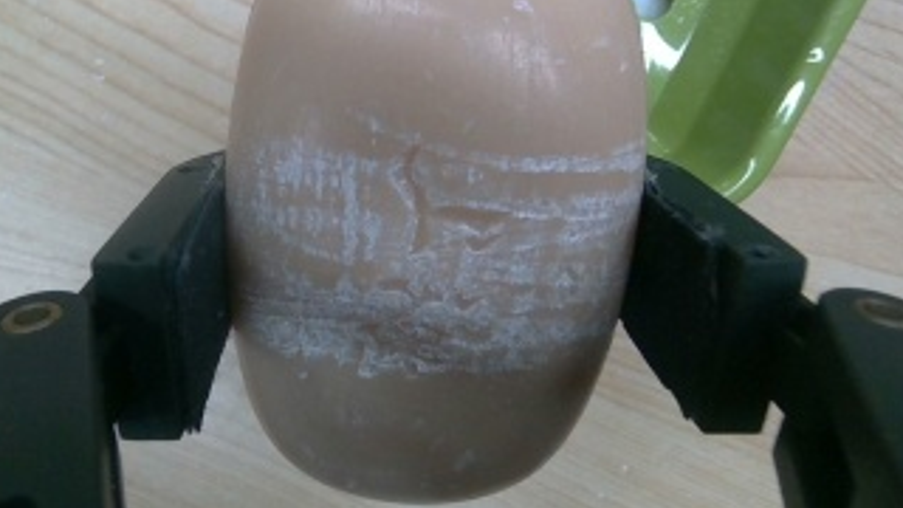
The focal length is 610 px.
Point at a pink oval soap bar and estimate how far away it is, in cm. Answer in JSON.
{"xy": [438, 128], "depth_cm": 6.7}
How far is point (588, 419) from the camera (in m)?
0.171
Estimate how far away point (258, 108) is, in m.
0.074
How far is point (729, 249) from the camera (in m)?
0.070
